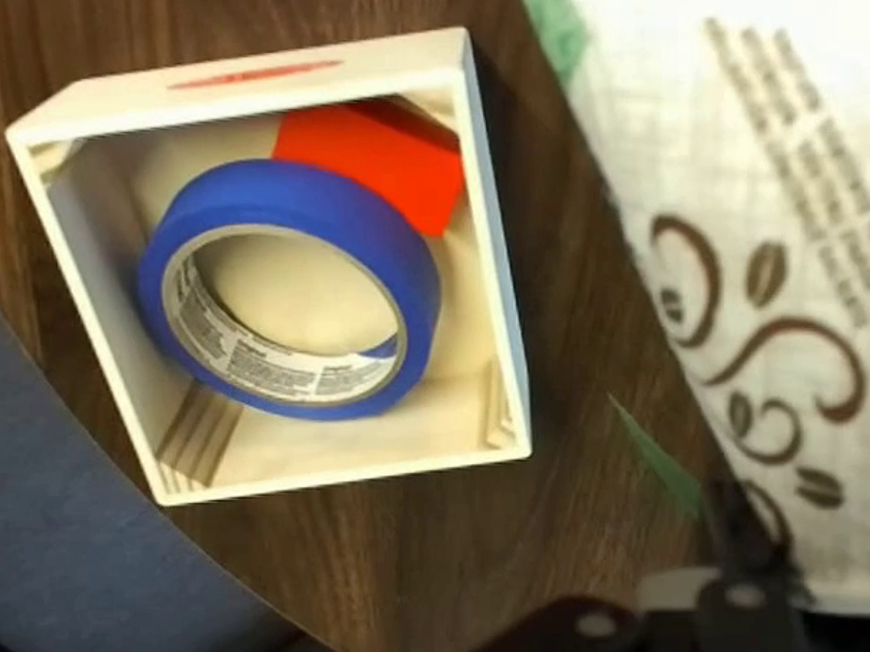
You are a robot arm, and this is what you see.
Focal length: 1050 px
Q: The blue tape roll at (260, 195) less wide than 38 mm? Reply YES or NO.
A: NO
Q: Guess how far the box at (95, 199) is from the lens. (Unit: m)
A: Approx. 0.333 m
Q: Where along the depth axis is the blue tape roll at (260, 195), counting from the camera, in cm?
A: Approx. 32.3 cm
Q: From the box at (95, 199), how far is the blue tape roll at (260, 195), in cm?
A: Approx. 5.6 cm
